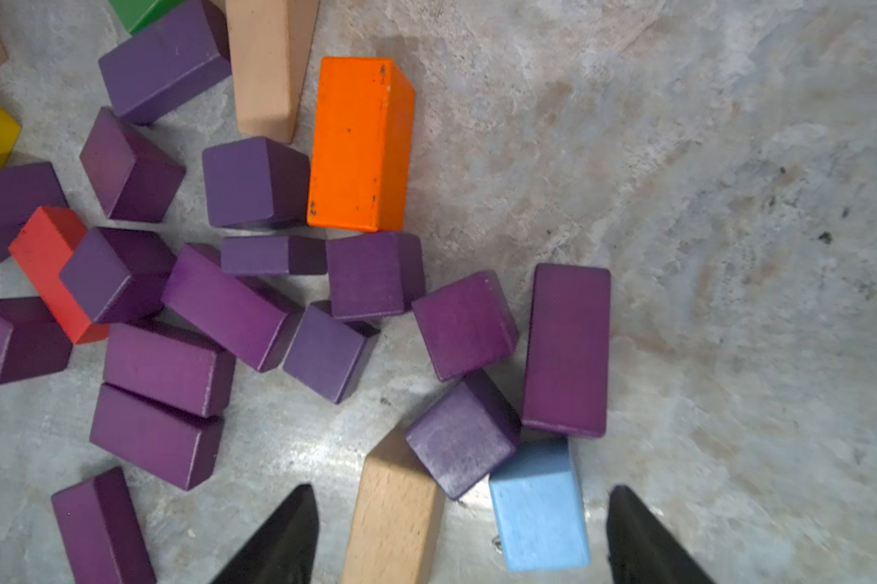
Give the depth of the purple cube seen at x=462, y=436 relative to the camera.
Roughly 16.0 cm.
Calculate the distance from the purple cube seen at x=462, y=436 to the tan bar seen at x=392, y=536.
I'd say 4.8 cm.
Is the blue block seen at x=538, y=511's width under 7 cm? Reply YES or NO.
YES.
